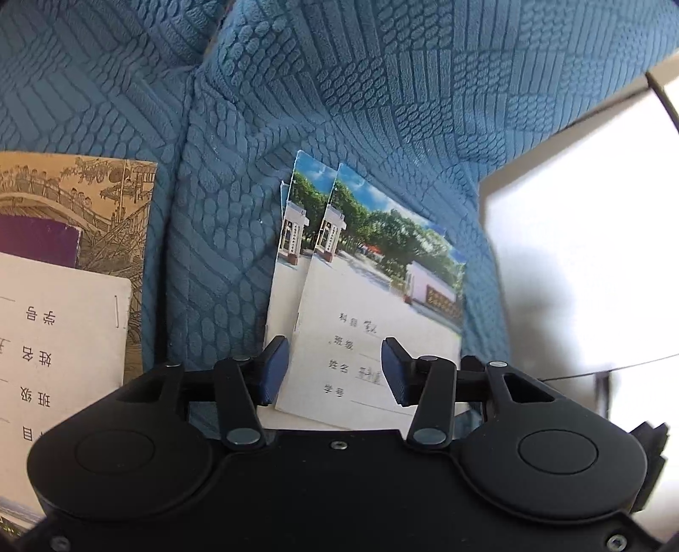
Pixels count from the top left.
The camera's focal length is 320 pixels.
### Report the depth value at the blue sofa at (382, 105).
25.5 cm or so.

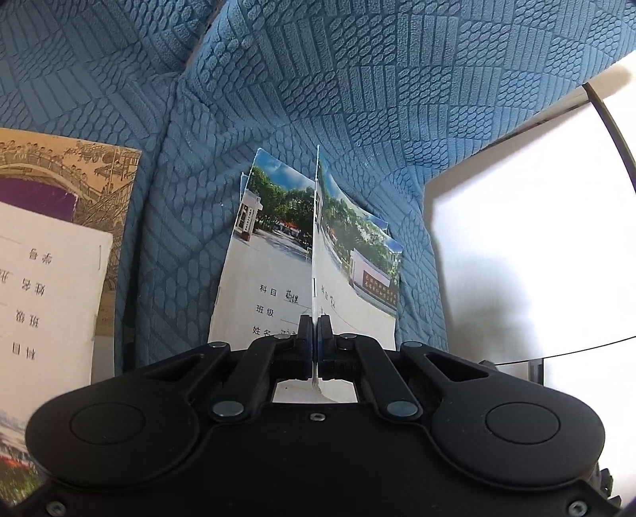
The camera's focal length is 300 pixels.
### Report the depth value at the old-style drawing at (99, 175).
15.2 cm or so.

